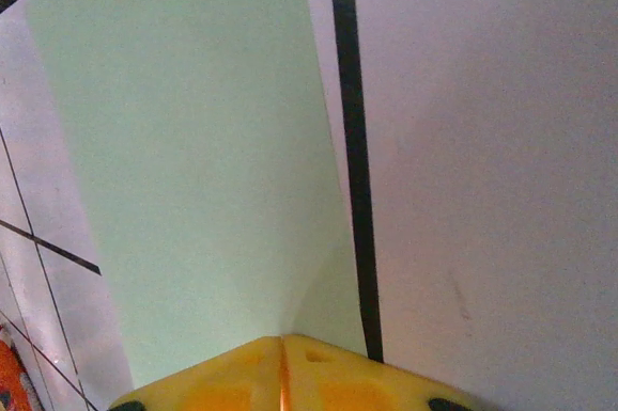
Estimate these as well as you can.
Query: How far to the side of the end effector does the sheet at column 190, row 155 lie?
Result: 2.2 cm to the left
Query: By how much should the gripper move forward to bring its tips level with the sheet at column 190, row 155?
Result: 2.3 cm
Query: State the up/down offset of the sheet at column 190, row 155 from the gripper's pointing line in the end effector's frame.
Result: 3.9 cm up
